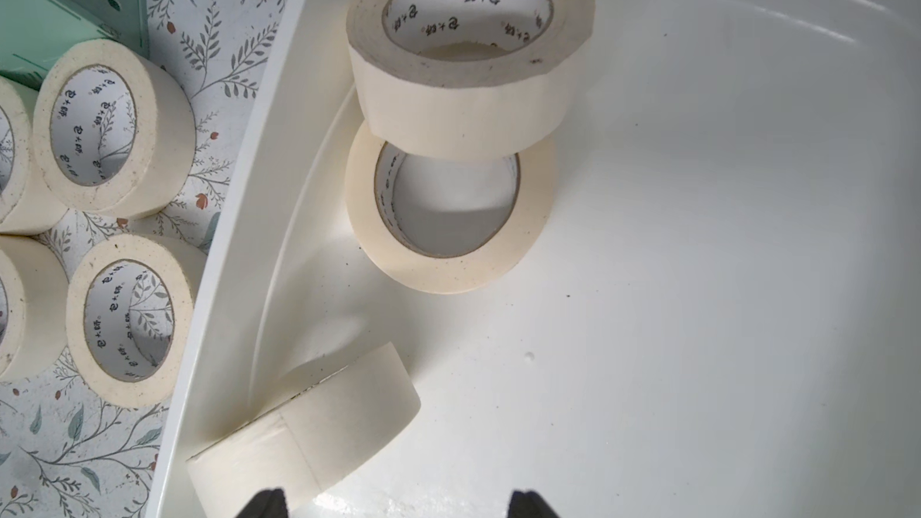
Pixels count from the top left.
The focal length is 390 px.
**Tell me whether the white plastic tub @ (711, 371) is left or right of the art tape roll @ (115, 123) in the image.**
right

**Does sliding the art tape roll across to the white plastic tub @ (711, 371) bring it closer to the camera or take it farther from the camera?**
closer

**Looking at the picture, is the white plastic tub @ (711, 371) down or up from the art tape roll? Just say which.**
down

